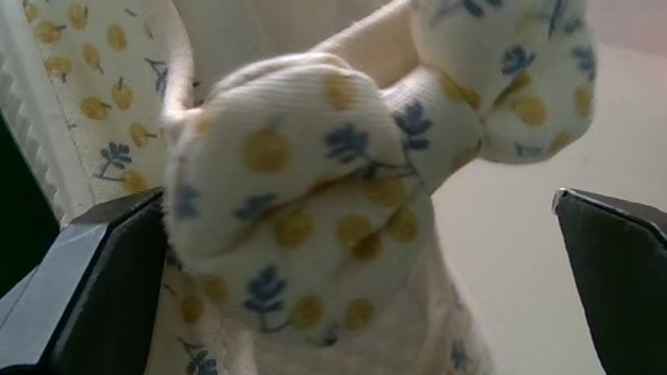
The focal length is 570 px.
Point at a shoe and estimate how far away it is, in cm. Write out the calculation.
Pixel: (193, 26)
Edges: (41, 182), (563, 147)
Size in the image = √((563 − 41)² + (182 − 147)²) = 523 px
Actual size ≈ 9.3 cm
Depth = focal length × actual size / size in the image = 570 × 9.3 / 523 = 10.1 cm
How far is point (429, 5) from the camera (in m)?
0.07
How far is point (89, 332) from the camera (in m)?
0.07
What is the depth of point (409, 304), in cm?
9.6
